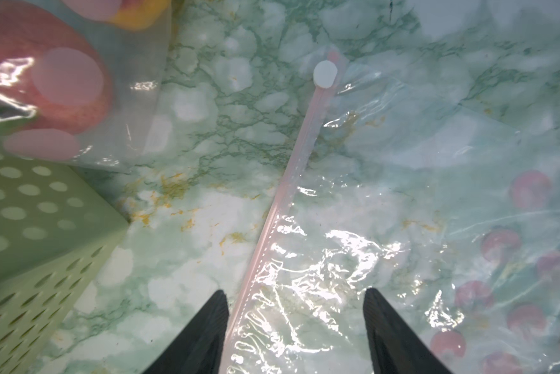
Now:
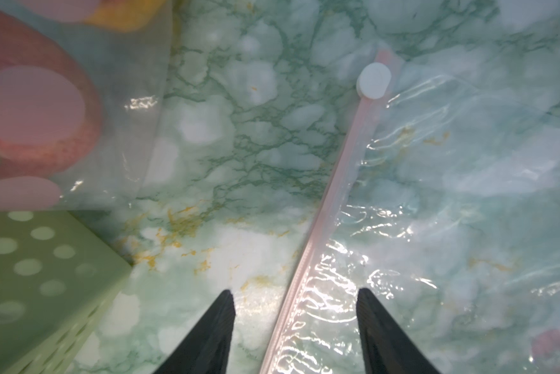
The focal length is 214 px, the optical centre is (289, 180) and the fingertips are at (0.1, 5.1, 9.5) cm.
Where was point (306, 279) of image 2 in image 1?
[272, 236]
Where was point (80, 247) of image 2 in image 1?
[87, 201]
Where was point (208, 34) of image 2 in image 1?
[199, 34]
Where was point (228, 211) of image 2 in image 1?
[211, 177]
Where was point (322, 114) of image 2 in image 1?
[287, 100]
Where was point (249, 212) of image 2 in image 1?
[228, 179]
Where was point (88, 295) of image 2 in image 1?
[93, 236]
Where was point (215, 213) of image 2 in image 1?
[200, 179]
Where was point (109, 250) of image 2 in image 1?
[111, 207]
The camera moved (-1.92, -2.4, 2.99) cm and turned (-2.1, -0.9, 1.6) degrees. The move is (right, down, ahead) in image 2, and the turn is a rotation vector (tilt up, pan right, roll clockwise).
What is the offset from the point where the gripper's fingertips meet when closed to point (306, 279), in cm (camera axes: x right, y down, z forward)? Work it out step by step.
In image 1: (272, 236)
Lens distortion: small
With the camera's turn undone = (272, 236) rotated by (2.1, 0.9, -1.6) degrees = (277, 228)
Shift in y = 228 − 279 = -51 px
Pixels from centre = 228 − 180 = 48 px
Depth = (focal length × move down − pixels from centre × move ahead) ÷ shift = (214 × (-2.4) − 48 × 2.99) ÷ (-51) = (-513.6 − 143.52) ÷ (-51) = -657.12 ÷ (-51) = 12.9 cm
Right of the camera ≈ 1.0 cm
Down from the camera ≈ 5.6 cm
Offset = (right, down, depth) − fingertips = (1.0, 5.6, 12.9) − (0.1, 5.1, 9.5) = (0.9, 0.5, 3.4) cm
If I closed now, would that point be between the fingertips? no
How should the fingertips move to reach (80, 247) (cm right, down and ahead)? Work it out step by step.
In image 1: (87, 201)
Lens distortion: small
With the camera's turn undone = (87, 201) rotated by (2.1, 0.9, -1.6) degrees = (94, 198)
Shift in y = 198 − 247 = -49 px
Pixels from centre = 198 − 180 = 18 px
Depth = (focal length × move down − pixels from centre × move ahead) ÷ shift = (214 × (-2.4) − 18 × 2.99) ÷ (-49) = (-513.6 − 53.82) ÷ (-49) = -567.42 ÷ (-49) = 11.6 cm
Right of the camera ≈ -11.4 cm
Down from the camera ≈ 3.4 cm
Offset = (right, down, depth) − fingertips = (-11.4, 3.4, 11.6) − (0.1, 5.1, 9.5) = (-11.5, -1.7, 2.1) cm
If I closed now, would that point be between the fingertips? no
